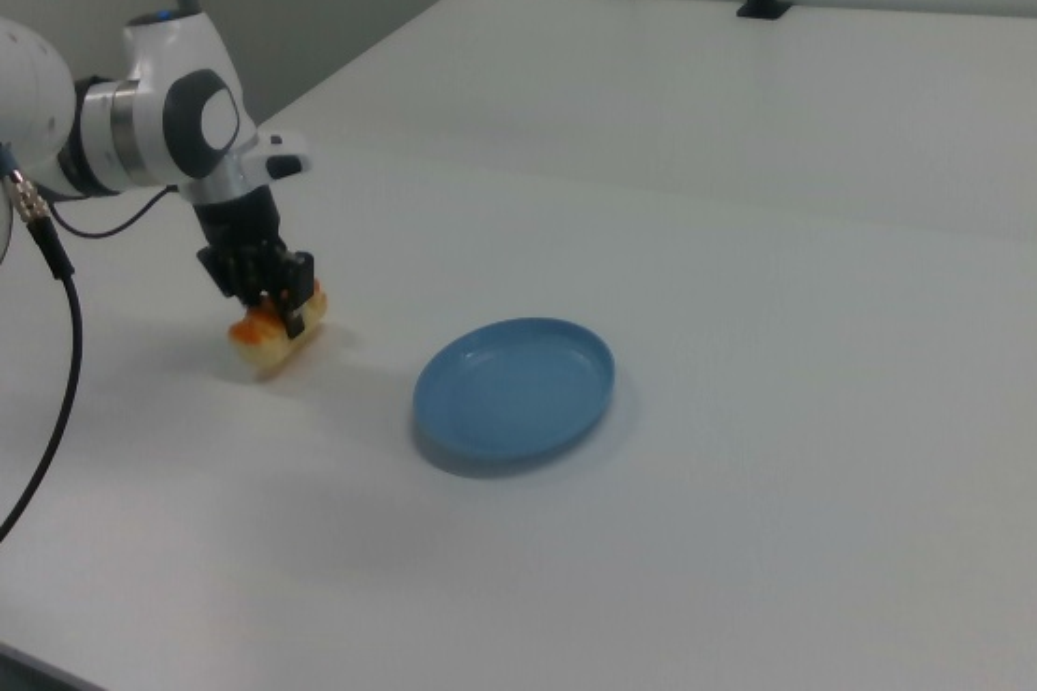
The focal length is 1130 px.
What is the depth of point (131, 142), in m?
0.955
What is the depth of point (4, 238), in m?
0.626
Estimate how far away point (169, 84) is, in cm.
96.8
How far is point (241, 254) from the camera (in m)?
1.160
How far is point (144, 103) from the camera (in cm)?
95.6
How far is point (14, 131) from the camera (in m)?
0.723
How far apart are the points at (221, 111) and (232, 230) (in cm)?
15.0
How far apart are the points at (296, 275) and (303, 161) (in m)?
0.116
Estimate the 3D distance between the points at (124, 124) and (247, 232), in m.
0.195
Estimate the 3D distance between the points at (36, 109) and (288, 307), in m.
0.472
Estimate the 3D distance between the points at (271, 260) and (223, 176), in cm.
10.8
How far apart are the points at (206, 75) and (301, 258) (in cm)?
21.7
